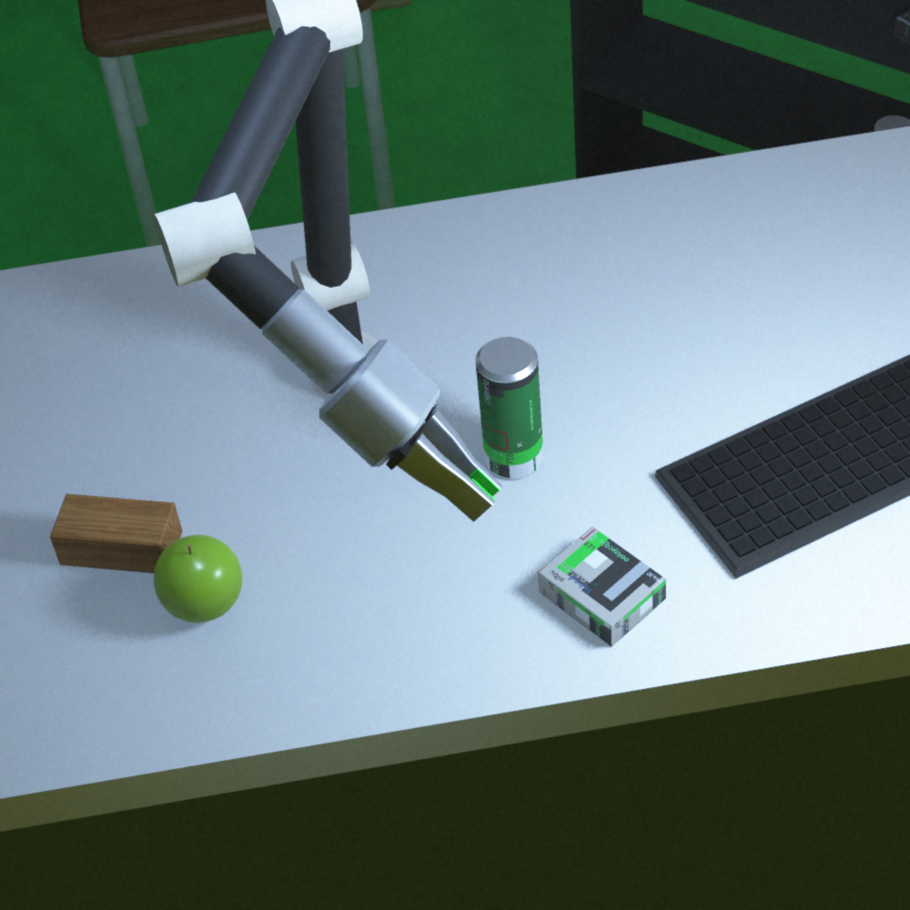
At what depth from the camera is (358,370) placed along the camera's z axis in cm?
134.0

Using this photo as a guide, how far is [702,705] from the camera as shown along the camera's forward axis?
1.038m

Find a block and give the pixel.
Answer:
(114, 532)

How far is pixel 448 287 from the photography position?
191.3 centimetres

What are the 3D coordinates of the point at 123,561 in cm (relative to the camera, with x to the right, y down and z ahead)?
(-28.7, 9.2, 169.8)

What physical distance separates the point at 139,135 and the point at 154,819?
8.361 ft

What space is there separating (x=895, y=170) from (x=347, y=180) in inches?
25.66

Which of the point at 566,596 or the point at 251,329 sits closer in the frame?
the point at 566,596

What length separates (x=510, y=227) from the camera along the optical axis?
6.436 feet

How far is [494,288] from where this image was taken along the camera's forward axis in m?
1.907

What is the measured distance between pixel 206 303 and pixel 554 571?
1.630ft

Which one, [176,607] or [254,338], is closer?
[176,607]

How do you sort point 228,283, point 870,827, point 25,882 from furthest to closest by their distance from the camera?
point 228,283 → point 870,827 → point 25,882

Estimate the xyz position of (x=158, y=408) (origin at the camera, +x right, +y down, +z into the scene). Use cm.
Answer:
(-27.7, -4.4, 183.5)

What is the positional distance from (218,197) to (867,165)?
869 mm

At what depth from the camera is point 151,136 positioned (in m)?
3.432

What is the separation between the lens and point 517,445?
1.708 metres

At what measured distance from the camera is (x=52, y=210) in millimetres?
3321
